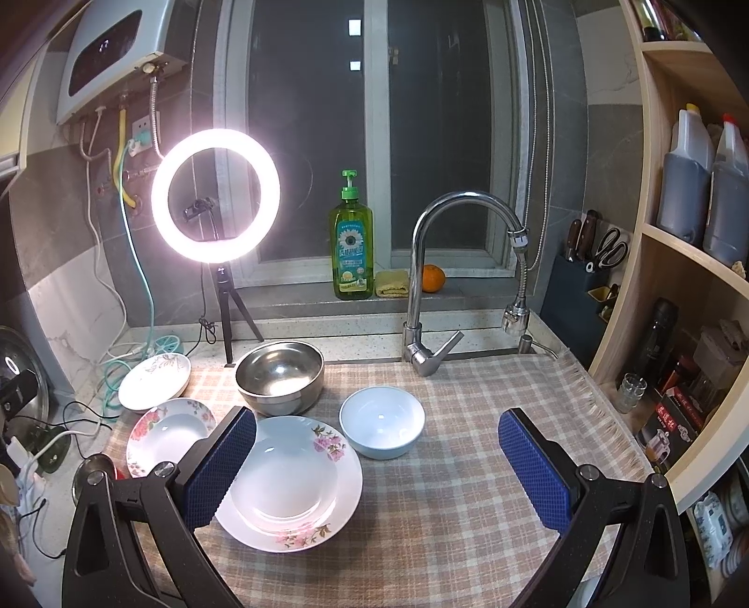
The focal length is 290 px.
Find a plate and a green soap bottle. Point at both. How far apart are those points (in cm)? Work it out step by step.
Plate: at (295, 490), depth: about 31.3 cm
Green soap bottle: at (352, 249), depth: about 58.8 cm
Offset in the image plane: about 37.0 cm
Depth offset = 58.8 - 31.3 = 27.5 cm
Straight-line distance = sqrt(offset in the image plane^2 + depth offset^2) = sqrt(37.0^2 + 27.5^2) = 46.1 cm
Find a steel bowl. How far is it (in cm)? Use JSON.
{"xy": [279, 376], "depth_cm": 46.2}
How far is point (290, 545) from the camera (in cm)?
23.5
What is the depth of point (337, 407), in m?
0.447
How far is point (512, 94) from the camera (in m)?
0.531
